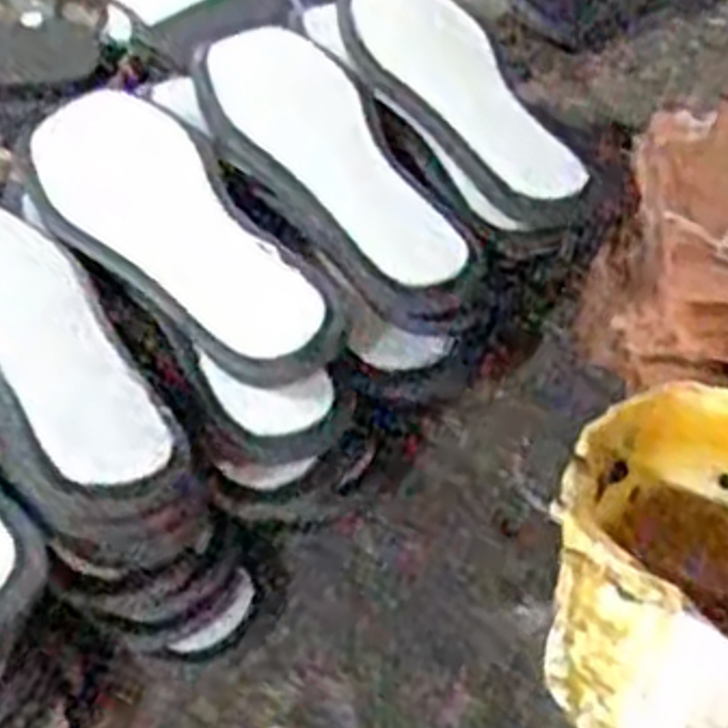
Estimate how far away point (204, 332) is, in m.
0.65
